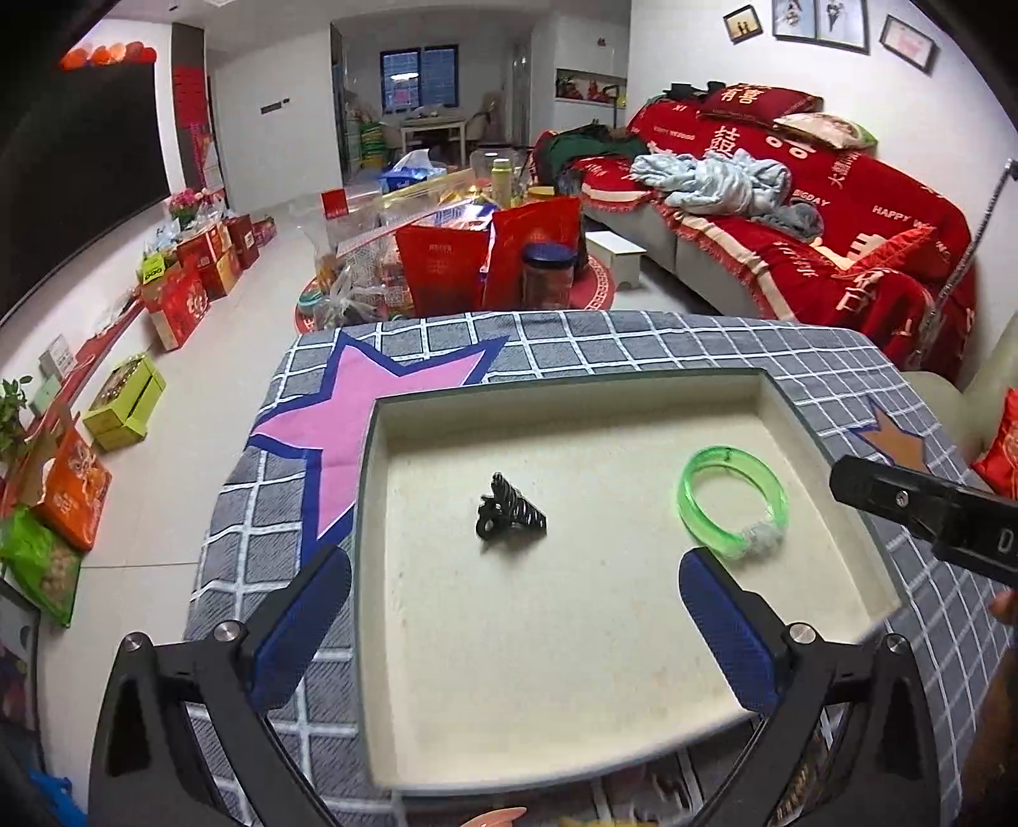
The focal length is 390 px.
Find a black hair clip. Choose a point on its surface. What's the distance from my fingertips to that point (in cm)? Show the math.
Where the fingertips would meet: at (512, 538), depth ~ 13.1 cm
Black hair clip: at (510, 514), depth ~ 19.5 cm
Ahead = object depth - fingertip depth = 19.5 - 13.1 = 6.4 cm
Right of the fingertips ~ -0.1 cm
Down from the fingertips ~ 0.5 cm
Straight-line distance = sqrt(ahead**2 + right**2 + down**2) = sqrt(6.4**2 + (-0.1)**2 + 0.5**2) = 6.4 cm
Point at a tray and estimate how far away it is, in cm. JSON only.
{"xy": [572, 719], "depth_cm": 13.9}
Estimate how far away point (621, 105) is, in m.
2.341
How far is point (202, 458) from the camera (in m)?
0.944
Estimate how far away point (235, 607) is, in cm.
16.5
